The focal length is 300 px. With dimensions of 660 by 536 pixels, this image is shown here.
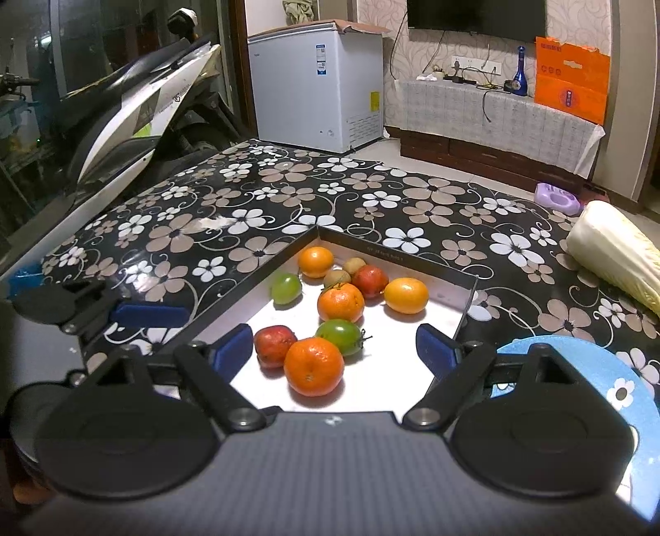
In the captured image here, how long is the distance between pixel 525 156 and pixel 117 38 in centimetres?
289.0

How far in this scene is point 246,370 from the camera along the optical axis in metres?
0.226

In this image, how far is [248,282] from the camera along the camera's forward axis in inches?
10.24

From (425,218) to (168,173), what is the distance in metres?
1.032

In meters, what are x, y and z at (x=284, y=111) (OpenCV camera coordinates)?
(-0.355, -0.983, 1.950)

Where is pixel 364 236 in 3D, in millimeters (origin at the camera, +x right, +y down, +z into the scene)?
(35, -20, 374)

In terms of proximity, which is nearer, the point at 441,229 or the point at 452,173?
the point at 441,229

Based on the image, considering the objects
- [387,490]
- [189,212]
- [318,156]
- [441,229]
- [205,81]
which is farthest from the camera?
[205,81]

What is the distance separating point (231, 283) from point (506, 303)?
28.7 cm

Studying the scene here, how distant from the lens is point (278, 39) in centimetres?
162.6

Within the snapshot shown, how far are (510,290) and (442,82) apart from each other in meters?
1.709

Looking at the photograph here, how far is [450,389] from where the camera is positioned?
0.215ft

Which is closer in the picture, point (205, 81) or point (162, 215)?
point (162, 215)

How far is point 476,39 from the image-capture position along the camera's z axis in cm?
145.2

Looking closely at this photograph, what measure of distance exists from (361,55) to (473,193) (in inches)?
65.08

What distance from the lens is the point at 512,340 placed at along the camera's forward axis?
23.4 centimetres

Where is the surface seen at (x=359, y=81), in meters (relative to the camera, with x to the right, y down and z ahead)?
(0.154, -1.092, 1.731)

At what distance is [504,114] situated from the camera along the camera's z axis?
1306 millimetres

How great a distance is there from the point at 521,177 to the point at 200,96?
1651mm

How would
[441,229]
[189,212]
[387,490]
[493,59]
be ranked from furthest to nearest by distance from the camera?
1. [493,59]
2. [189,212]
3. [441,229]
4. [387,490]

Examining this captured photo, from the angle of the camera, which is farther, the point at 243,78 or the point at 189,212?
the point at 243,78

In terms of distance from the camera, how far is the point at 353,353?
0.727 ft

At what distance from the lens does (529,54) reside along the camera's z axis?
4.097 feet
